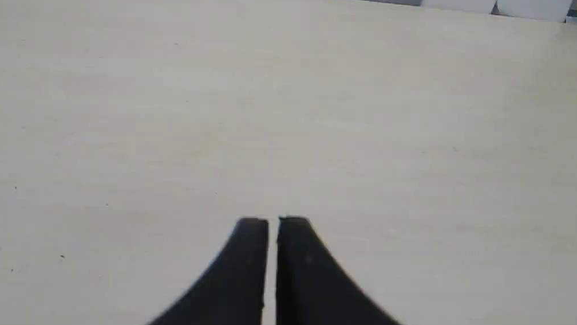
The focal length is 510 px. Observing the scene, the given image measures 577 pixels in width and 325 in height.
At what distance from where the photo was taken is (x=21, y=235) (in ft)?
0.999

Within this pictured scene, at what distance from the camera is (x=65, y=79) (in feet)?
1.416

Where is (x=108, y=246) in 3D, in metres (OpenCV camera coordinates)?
(-0.109, 0.051, 0.310)

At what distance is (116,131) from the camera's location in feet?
1.288

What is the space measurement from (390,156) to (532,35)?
391 mm

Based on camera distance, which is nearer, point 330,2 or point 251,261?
point 251,261

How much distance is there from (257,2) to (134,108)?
0.274 meters

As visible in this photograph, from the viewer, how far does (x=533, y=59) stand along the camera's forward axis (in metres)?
0.634

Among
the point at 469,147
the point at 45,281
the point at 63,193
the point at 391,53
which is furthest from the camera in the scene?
the point at 391,53

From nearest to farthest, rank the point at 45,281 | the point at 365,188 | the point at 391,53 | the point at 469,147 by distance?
the point at 45,281
the point at 365,188
the point at 469,147
the point at 391,53

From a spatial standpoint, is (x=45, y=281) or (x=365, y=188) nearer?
(x=45, y=281)

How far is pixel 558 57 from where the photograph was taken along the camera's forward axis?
650 millimetres

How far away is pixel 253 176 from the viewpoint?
1.254 ft

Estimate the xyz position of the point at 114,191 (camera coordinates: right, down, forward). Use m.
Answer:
(-0.118, 0.020, 0.345)

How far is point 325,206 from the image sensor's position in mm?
371

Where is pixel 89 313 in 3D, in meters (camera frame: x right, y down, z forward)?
(-0.107, 0.081, 0.275)

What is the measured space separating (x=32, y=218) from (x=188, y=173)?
0.347 feet

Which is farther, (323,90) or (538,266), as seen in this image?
(323,90)

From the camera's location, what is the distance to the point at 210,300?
0.260ft

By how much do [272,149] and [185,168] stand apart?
2.89 inches

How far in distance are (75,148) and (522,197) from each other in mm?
348

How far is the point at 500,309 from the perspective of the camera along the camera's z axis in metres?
0.330

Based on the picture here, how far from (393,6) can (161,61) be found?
0.354 m
